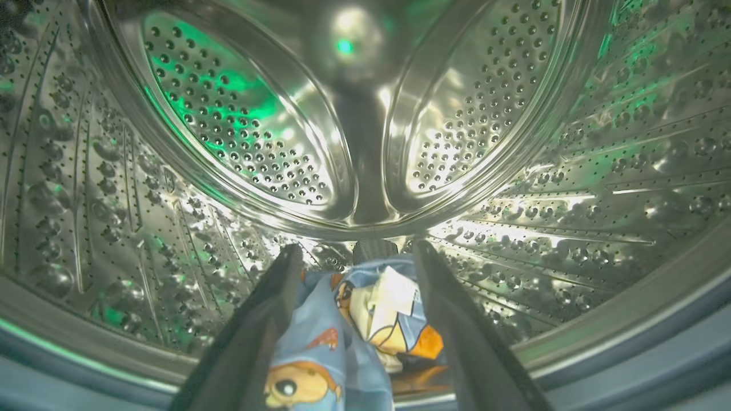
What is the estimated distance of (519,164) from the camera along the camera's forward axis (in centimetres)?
31.0

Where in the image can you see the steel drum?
(228, 115)

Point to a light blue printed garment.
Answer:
[320, 349]

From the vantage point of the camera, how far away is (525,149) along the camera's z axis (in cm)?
30.5

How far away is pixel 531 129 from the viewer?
0.973 ft
